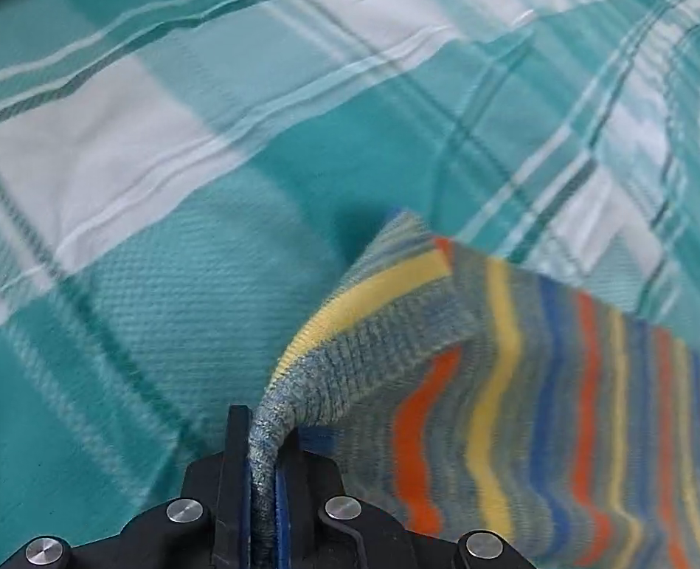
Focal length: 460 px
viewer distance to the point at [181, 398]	4.2 inches
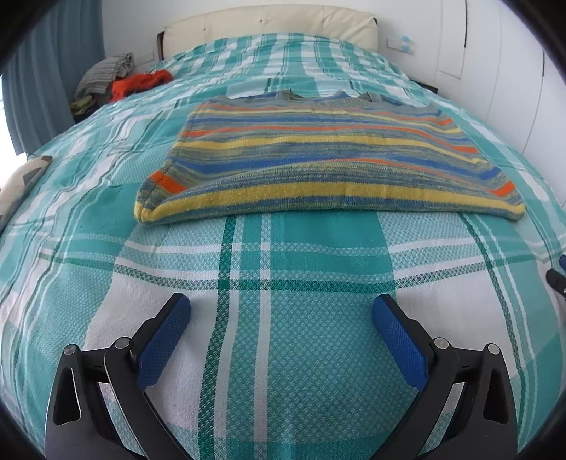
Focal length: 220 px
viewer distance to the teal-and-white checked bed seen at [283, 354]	3.1 inches
